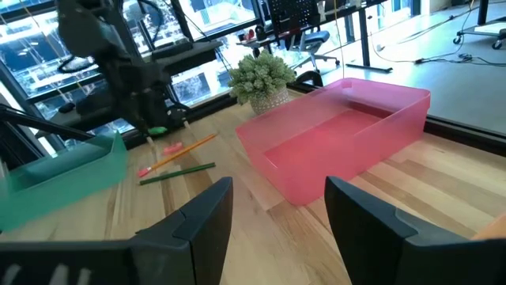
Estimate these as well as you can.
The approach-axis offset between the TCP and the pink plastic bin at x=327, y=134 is 35.1 cm.
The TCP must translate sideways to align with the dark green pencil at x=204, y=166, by 11.4 cm to the left.
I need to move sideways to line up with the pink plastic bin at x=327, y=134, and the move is 11.7 cm to the right.
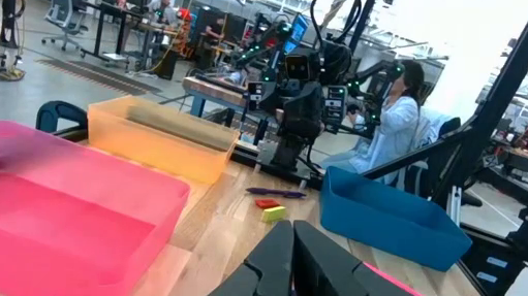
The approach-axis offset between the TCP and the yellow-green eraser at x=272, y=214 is 39.7 cm.
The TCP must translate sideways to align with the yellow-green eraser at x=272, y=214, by 0.3 cm to the left.
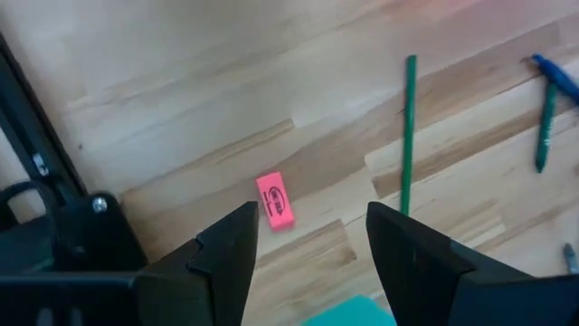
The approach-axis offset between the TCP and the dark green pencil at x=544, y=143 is 18.3 cm.
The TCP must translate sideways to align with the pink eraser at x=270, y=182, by 2.9 cm to the left.
